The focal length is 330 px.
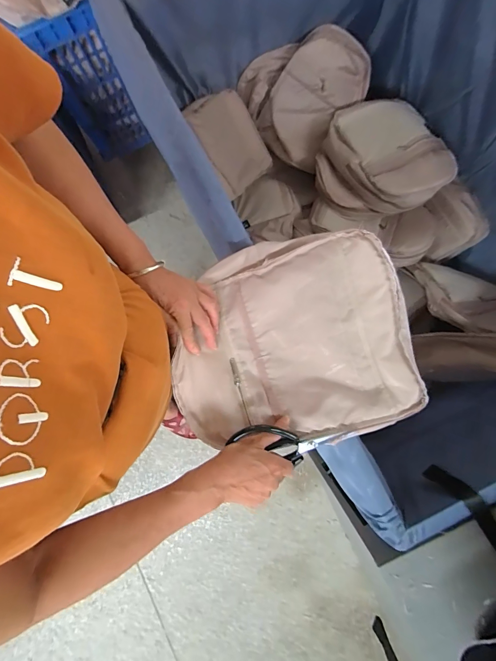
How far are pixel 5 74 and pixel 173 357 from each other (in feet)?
1.117

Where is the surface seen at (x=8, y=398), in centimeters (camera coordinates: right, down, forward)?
(-14.9, 4.3, 20.5)

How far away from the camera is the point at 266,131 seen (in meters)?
1.115

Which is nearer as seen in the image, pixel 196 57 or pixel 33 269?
pixel 33 269

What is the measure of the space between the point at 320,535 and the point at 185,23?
1.556 m

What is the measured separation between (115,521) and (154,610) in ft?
3.651

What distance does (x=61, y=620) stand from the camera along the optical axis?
1.195 meters

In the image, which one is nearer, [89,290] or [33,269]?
[33,269]

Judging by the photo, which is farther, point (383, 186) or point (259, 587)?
point (259, 587)

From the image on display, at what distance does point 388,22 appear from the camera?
0.989 metres

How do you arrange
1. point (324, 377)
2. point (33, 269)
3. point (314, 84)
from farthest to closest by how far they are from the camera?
point (314, 84), point (324, 377), point (33, 269)

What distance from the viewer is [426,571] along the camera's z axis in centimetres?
50.4

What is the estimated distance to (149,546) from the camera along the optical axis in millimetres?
360

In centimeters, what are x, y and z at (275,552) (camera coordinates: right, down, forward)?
(9.8, 79.2, 117.3)

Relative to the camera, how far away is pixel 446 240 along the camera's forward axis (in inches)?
41.76

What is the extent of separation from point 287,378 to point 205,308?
0.532 feet

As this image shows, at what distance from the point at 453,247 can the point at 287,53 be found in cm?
78.5

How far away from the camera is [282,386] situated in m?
0.496

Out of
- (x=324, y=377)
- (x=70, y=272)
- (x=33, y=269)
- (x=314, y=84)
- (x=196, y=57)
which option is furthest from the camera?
(x=314, y=84)

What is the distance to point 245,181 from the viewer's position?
113.4 cm

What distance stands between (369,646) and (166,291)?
1.405 meters

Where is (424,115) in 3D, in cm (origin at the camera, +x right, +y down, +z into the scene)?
(55.8, -67.9, 103.9)

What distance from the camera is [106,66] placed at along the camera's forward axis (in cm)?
96.1
